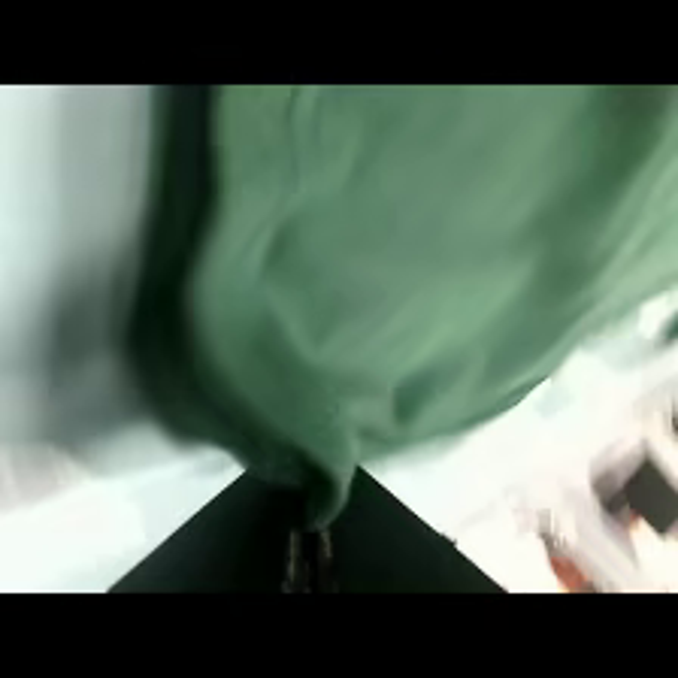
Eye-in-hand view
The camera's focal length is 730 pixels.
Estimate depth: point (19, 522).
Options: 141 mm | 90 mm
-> 141 mm
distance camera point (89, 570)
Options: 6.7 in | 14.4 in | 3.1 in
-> 6.7 in
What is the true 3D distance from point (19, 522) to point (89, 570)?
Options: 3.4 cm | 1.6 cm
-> 3.4 cm
